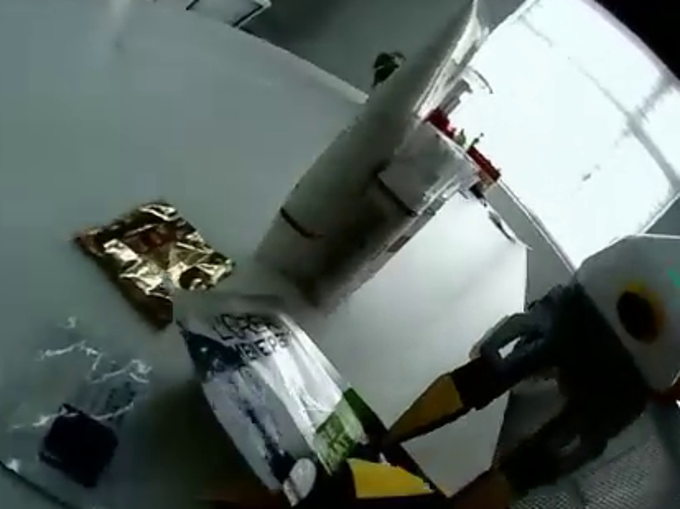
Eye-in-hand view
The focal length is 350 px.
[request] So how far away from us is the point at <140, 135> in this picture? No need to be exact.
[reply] About 22 centimeters.
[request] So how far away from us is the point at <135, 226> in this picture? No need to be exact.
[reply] About 16 centimeters.
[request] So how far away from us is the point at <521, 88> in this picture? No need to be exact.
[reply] About 211 centimeters.
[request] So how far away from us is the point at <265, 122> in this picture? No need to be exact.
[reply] About 39 centimeters.
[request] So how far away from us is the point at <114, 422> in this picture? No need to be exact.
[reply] About 9 centimeters.
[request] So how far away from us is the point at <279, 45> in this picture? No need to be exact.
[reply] About 281 centimeters.
